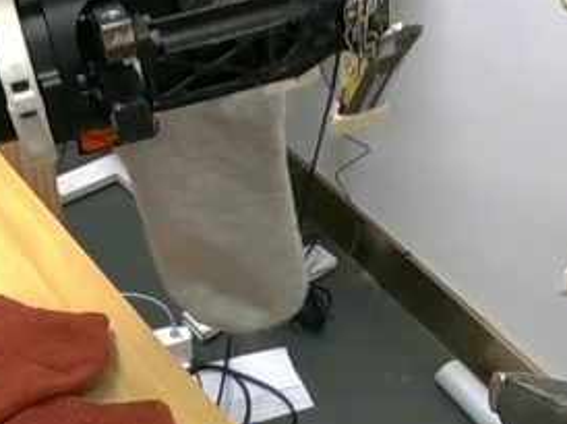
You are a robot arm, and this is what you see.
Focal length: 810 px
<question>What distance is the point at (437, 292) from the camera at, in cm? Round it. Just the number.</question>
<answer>129</answer>
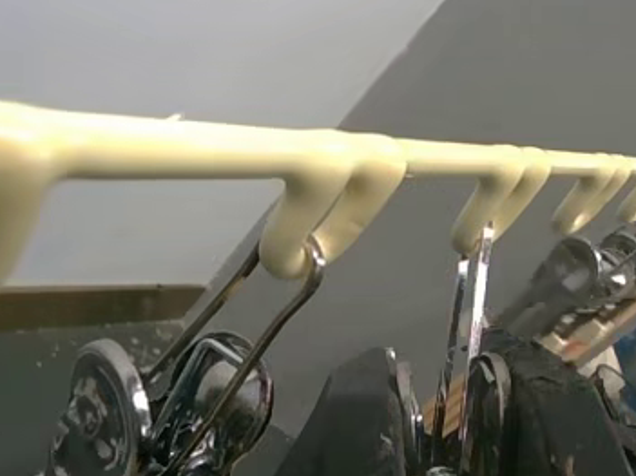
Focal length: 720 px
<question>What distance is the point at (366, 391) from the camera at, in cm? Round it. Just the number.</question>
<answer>8</answer>
